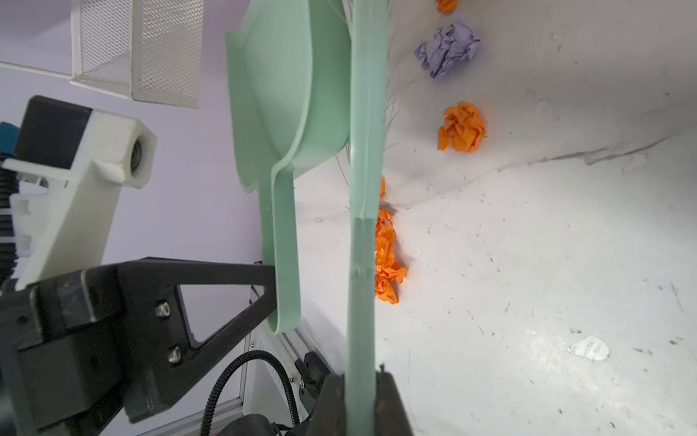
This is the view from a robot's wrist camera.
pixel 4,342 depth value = 4 in.
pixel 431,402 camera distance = 10 in.
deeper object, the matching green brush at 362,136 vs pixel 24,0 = Pixel 24,0.
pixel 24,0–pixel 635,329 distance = 22 in.
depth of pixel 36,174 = 6 in.
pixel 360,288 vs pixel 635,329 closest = Pixel 360,288.
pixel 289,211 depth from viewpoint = 6 in.
